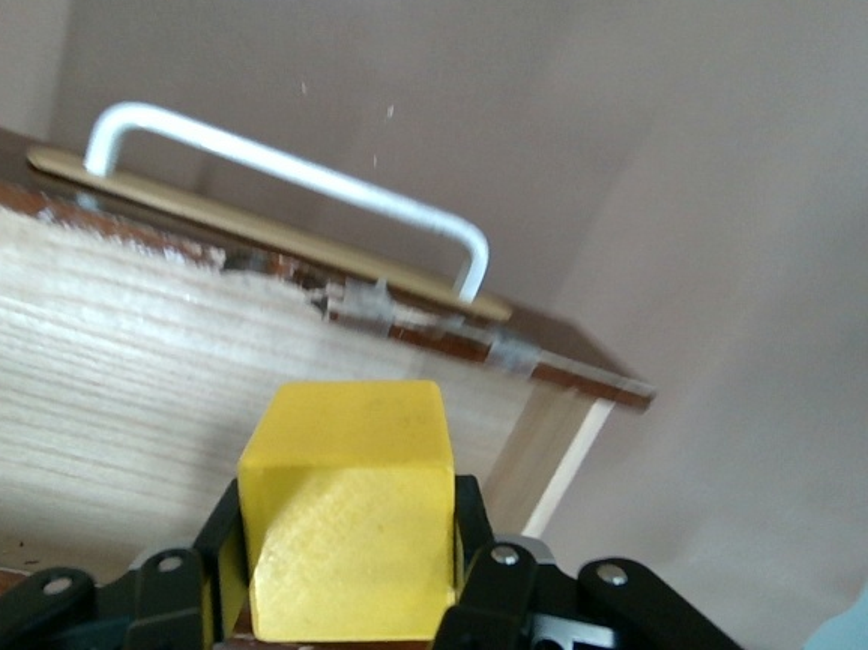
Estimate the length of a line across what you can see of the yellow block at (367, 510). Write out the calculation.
Physical size ~ 4.9 cm
Endpoints: (241, 514), (452, 509)
Size in the image = sqrt((452 - 241)**2 + (514 - 509)**2) = 211 px
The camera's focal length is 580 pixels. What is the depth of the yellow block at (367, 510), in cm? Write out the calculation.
Depth = focal length * physical size / size in the image = 580 * 4.9 / 211 = 13.5 cm
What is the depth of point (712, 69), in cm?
37.6
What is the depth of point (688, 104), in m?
0.384
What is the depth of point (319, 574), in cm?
13.6
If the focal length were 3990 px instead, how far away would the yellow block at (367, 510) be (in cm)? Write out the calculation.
Depth = focal length * physical size / size in the image = 3990 * 4.9 / 211 = 92.7 cm
